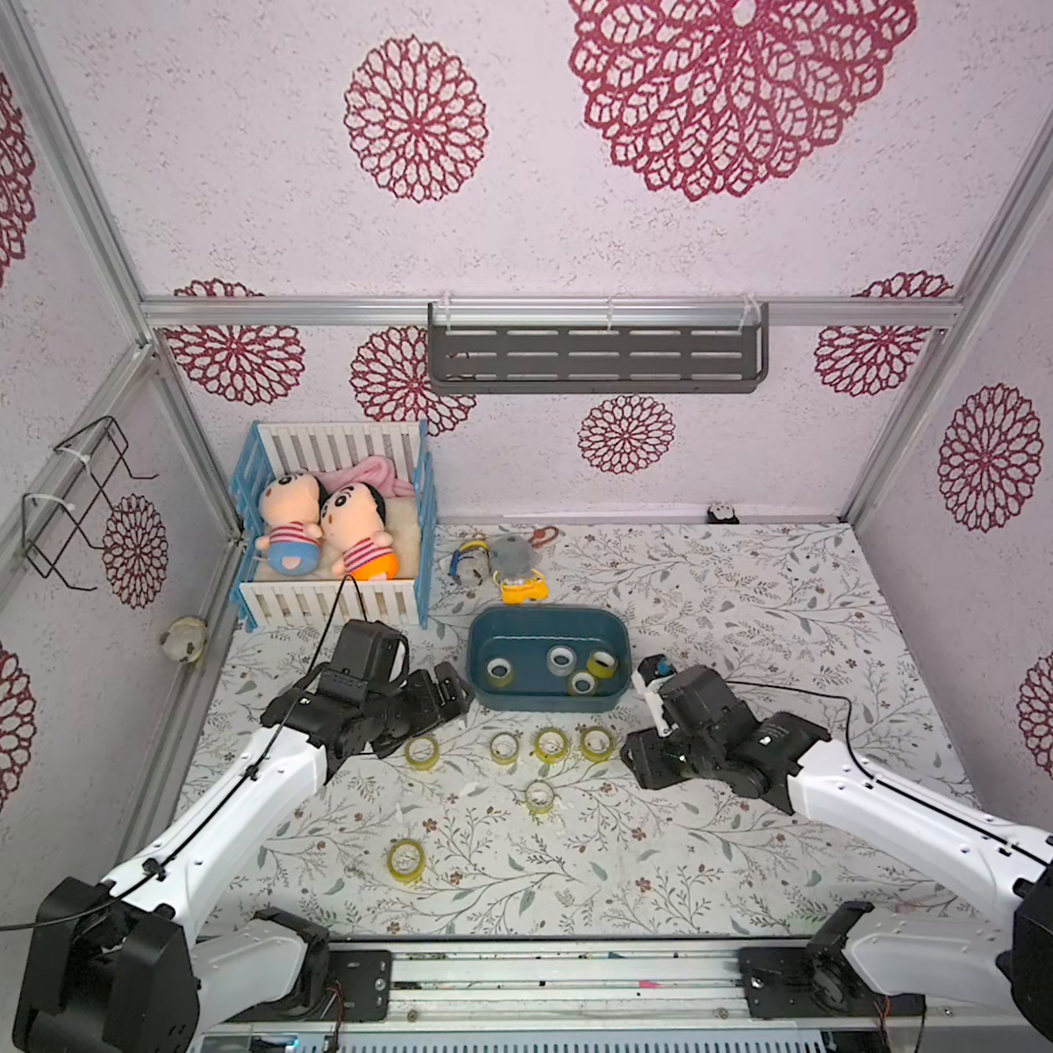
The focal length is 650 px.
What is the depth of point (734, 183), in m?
0.84
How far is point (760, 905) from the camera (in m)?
0.82
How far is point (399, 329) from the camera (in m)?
1.00
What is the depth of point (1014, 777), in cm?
89.1
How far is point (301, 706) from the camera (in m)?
0.59
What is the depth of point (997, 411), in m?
0.92
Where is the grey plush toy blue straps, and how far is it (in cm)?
(470, 562), 111.0 cm
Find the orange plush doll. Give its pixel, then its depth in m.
(354, 516), 1.047 m
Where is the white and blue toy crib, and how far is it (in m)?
(340, 518), 1.047 m
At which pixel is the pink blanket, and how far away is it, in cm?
(380, 471), 112.6 cm
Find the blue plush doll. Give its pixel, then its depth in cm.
(291, 504), 107.4 cm
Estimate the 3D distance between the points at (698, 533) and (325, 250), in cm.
78.2
